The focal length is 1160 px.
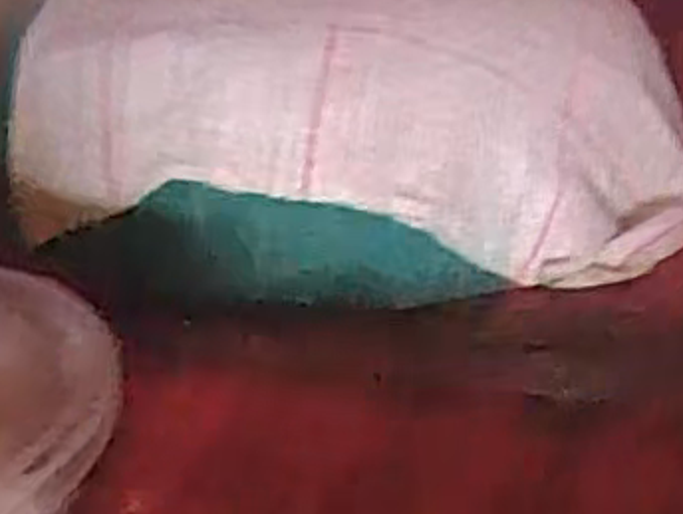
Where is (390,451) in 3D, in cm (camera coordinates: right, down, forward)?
(2.2, 8.7, 51.7)

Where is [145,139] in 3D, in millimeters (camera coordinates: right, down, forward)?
(-109, -65, 665)

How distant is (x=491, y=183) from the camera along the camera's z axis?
0.670m

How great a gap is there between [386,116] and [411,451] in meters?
0.217

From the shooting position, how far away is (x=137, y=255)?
0.672 m

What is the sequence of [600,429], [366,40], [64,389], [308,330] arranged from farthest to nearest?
[366,40] > [308,330] > [600,429] > [64,389]

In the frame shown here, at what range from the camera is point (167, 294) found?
2.225 ft

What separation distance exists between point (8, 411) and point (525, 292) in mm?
313

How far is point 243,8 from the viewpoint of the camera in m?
0.712

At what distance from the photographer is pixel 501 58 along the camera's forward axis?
699 mm

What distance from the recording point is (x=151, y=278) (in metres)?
0.675

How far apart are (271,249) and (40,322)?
0.159 meters

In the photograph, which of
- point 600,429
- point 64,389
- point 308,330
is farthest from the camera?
point 308,330

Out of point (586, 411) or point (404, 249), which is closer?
point (586, 411)

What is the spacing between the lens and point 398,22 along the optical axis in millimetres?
702

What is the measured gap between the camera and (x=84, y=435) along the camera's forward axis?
0.441 m

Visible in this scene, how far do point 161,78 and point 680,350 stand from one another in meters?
0.326

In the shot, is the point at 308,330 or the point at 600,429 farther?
the point at 308,330

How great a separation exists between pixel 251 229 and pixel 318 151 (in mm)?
57

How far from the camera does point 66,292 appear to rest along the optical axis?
1.774 feet

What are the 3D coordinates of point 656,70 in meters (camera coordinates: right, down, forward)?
(0.218, -0.129, 0.793)

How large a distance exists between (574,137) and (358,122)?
146 mm

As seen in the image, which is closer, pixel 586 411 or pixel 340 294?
pixel 586 411
